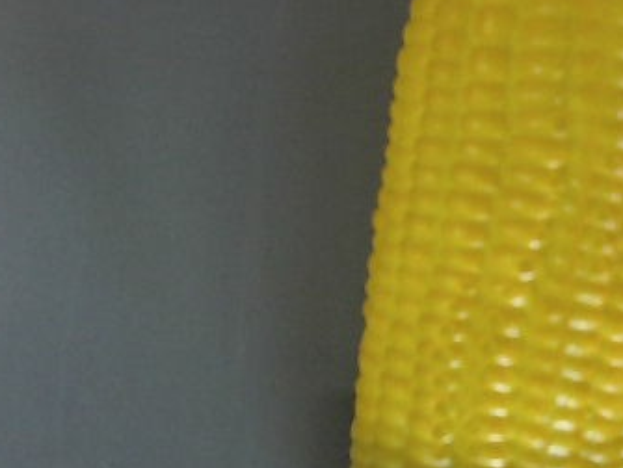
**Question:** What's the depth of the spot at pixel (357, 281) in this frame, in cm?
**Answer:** around 16.9 cm

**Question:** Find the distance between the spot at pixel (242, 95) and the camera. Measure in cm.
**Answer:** around 16.9 cm

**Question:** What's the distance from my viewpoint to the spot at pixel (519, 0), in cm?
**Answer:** around 12.1 cm

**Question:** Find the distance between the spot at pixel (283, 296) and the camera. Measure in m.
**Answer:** around 0.171 m

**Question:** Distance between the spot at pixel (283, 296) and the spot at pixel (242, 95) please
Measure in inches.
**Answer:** around 1.6 in

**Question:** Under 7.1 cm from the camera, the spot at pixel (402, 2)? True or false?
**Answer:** false

